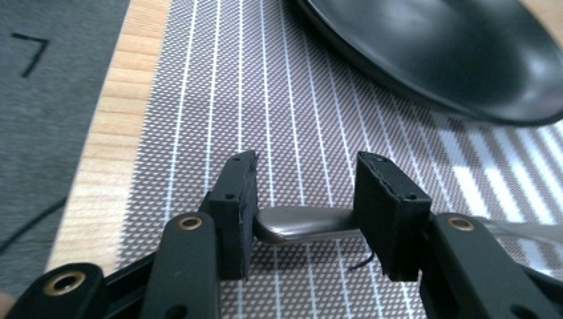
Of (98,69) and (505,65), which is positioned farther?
(98,69)

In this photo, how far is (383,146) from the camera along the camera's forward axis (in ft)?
0.48

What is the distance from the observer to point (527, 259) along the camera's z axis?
13.5 centimetres

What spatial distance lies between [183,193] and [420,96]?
11.2 centimetres

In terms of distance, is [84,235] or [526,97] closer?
[84,235]

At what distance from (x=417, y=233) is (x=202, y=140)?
8.6 centimetres

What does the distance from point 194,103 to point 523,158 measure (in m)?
0.20

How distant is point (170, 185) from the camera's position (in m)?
0.11

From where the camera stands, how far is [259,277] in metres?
0.10

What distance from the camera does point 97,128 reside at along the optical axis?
111 mm

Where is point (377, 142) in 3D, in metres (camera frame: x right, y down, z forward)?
(0.049, -0.008, 0.147)

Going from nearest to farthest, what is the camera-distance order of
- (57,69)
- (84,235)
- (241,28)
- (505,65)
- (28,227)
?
(84,235)
(241,28)
(505,65)
(28,227)
(57,69)

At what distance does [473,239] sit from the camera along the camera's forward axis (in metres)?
0.06

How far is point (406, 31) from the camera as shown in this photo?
0.20 m

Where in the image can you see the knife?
(302, 223)

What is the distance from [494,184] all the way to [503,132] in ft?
0.16

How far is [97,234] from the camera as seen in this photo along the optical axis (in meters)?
0.09

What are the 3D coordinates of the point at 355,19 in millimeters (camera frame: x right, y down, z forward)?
(48, -91, 187)
